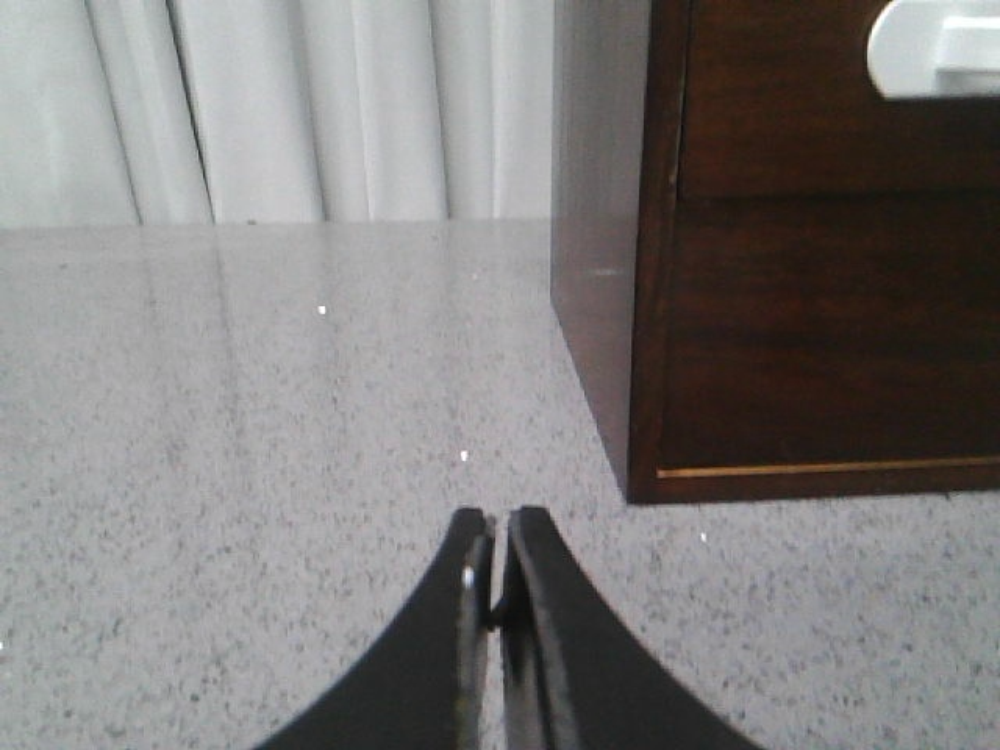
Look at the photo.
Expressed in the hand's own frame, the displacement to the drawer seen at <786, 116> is ninety-four millimetres to the right, fifty-three millimetres up and one hundred fifty-nine millimetres forward.
